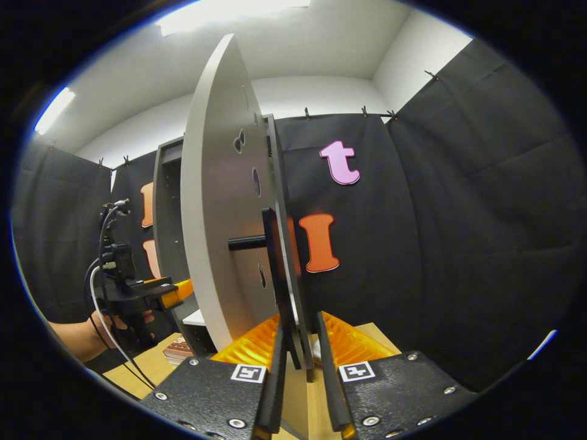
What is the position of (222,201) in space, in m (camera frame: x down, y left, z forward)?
(-0.013, 0.042, 0.111)

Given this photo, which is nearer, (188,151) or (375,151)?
(188,151)

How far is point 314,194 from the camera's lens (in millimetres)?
698

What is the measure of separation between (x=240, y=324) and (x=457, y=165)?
73.9 centimetres

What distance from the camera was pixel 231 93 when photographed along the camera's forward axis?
0.139 meters

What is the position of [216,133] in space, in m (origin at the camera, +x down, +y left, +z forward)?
(-0.063, 0.049, 0.107)

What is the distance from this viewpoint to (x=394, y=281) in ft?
2.100

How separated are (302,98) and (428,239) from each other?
138.8 cm

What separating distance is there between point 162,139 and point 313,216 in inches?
56.98

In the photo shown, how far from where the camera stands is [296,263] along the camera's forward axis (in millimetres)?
384

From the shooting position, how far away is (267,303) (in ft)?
0.559

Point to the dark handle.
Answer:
[273,269]

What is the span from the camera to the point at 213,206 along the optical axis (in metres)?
0.096

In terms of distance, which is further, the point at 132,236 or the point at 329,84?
the point at 329,84

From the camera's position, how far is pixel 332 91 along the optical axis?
1274 mm

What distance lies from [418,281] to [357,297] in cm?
26.6

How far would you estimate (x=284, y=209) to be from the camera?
14.24 inches

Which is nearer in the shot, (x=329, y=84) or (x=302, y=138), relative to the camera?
(x=302, y=138)
